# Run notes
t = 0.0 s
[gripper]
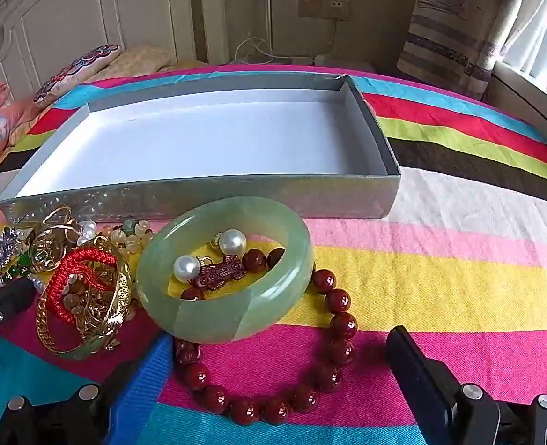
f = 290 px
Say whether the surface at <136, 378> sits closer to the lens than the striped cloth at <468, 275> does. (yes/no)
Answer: yes
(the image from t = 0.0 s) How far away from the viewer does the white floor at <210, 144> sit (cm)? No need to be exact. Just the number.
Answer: 21
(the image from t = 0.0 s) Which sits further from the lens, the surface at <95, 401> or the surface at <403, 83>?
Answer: surface at <403, 83>
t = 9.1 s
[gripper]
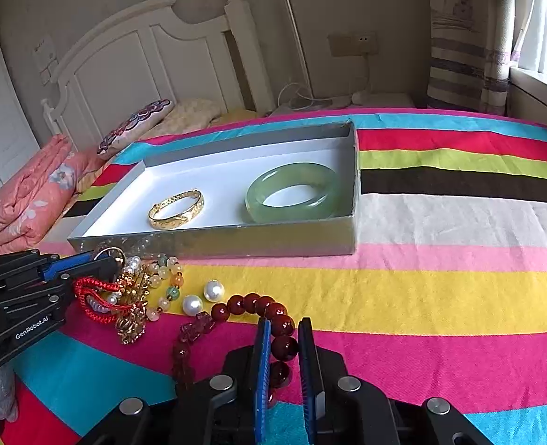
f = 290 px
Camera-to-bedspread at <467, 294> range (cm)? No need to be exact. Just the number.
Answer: 13
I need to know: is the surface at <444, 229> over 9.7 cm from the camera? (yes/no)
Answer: yes
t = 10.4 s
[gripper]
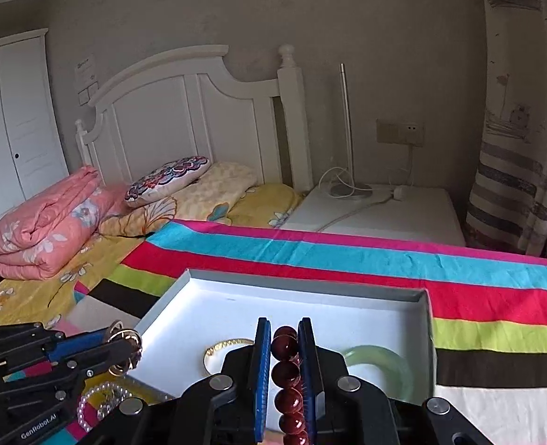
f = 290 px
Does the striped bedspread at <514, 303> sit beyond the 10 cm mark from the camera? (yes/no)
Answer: yes
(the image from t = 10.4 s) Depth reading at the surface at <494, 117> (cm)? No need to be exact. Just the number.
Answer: 54
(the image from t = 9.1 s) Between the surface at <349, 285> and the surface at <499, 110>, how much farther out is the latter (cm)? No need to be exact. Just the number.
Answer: 24
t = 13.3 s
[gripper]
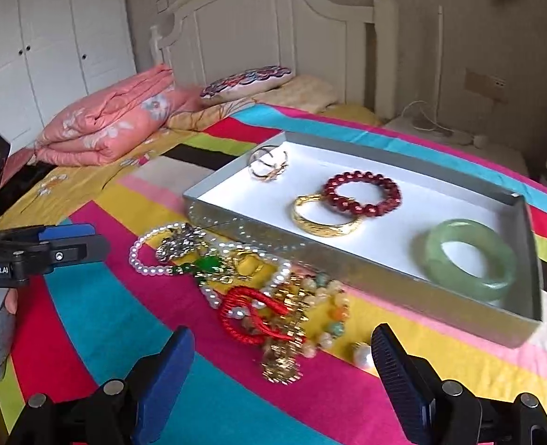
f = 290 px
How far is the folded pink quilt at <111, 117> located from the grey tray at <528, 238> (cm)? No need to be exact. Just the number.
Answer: 116
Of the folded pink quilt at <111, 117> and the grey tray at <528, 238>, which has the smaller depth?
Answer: grey tray
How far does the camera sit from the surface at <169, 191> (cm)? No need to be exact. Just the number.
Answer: 32
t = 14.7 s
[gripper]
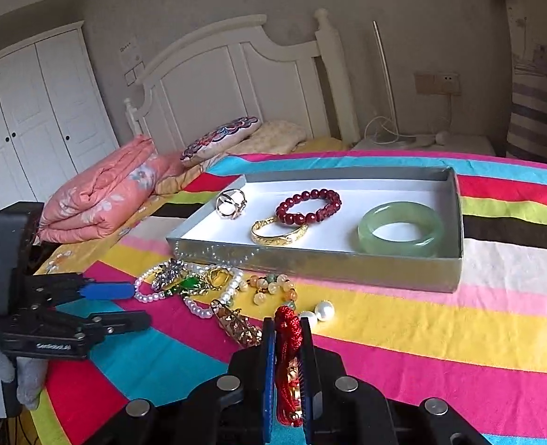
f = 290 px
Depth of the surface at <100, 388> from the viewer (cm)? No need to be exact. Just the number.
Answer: 18
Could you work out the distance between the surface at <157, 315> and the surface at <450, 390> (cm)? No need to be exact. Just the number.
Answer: 24
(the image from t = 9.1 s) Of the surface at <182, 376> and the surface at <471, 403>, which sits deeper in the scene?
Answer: surface at <182, 376>
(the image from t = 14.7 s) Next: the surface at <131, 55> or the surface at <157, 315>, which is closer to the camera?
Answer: surface at <157, 315>
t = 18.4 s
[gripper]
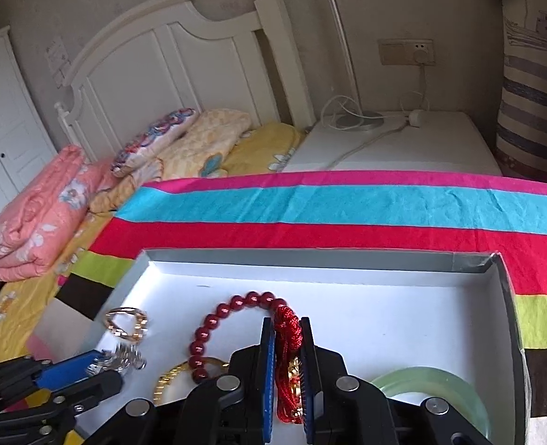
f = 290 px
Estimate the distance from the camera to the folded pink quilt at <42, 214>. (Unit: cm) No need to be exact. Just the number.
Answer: 78
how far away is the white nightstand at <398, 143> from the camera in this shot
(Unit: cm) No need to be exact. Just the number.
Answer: 64
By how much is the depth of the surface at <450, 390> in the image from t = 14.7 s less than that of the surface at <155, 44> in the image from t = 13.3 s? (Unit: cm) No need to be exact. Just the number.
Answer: 142
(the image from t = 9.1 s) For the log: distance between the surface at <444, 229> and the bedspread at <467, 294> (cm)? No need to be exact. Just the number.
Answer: 6
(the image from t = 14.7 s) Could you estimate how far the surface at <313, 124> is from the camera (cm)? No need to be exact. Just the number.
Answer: 118
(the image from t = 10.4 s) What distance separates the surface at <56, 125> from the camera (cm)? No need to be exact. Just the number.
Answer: 170
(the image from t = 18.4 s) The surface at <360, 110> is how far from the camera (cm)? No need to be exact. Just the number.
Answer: 78
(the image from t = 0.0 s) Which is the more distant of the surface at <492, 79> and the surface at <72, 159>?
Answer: surface at <492, 79>
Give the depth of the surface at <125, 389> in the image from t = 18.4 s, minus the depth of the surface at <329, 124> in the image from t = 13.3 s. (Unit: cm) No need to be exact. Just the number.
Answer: -29
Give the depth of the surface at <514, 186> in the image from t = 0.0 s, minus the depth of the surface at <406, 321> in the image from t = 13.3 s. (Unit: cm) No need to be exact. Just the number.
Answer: 3
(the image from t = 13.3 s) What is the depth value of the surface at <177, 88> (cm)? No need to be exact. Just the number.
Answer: 117
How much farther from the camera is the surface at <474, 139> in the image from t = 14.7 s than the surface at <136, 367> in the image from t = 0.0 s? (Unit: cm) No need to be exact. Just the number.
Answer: 73
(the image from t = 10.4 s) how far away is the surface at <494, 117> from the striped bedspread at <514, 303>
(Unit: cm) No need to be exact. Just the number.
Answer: 55
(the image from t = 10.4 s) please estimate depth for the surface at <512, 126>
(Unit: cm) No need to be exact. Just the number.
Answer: 50
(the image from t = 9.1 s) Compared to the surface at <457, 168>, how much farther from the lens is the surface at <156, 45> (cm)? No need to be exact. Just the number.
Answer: 78
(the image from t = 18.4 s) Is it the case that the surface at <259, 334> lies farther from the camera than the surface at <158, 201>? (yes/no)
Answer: no
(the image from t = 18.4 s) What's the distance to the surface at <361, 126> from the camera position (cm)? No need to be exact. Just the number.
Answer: 77
